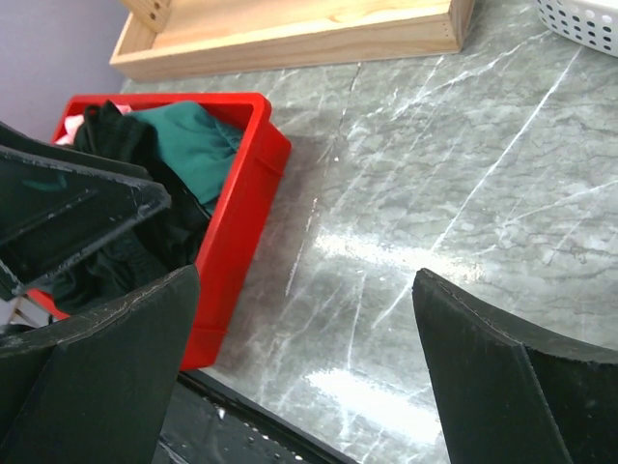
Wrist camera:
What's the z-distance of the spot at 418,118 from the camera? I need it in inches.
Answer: Roughly 14.2 in.
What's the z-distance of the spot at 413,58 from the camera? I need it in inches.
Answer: Around 15.1 in.
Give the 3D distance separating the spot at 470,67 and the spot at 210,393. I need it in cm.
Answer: 41.1 cm
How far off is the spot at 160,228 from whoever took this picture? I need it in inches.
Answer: Looks like 15.8 in.
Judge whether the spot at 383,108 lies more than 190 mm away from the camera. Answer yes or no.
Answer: Yes
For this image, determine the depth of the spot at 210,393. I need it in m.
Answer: Approximately 0.393 m.
